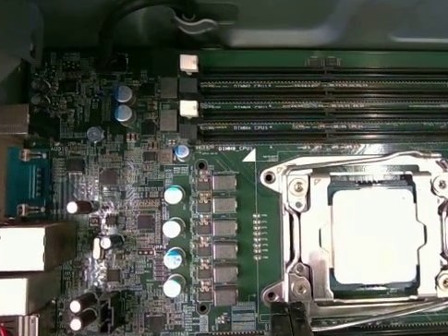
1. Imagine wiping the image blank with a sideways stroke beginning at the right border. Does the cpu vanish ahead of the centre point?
Yes
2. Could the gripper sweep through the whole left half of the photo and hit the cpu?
No
